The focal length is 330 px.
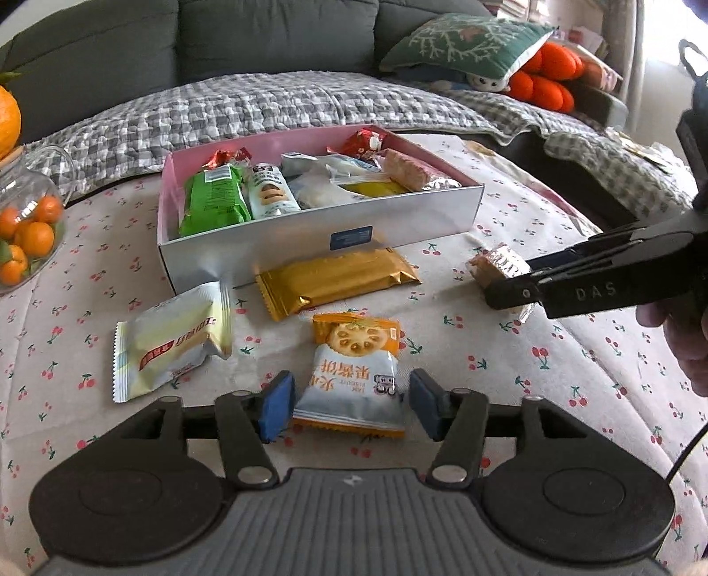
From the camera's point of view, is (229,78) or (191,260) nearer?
(191,260)

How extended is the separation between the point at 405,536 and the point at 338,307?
162 mm

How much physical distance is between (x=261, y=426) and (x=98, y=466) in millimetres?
54

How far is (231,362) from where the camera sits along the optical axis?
169 mm

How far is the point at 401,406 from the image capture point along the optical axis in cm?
14.1

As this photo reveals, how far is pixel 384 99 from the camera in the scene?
465mm

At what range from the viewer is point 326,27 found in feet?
2.338

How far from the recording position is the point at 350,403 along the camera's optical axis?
0.454 ft

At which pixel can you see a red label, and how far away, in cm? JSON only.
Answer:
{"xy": [173, 339], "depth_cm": 16.0}

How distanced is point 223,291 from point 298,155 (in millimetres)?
182

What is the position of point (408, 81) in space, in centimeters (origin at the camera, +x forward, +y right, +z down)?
(79.8, 15.4, -58.7)

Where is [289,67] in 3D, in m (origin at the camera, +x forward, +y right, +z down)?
(0.727, -0.170, -0.591)

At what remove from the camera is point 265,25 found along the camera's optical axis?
0.642 metres

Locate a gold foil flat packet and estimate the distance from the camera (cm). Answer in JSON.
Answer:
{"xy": [336, 276], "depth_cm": 20.8}

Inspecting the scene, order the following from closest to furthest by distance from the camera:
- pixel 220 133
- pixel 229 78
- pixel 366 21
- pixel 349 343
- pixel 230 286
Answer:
pixel 349 343 → pixel 230 286 → pixel 220 133 → pixel 229 78 → pixel 366 21

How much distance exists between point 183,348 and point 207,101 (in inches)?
15.45

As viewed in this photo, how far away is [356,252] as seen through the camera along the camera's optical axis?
226 millimetres

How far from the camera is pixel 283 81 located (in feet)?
2.027

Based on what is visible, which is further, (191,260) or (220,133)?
(220,133)
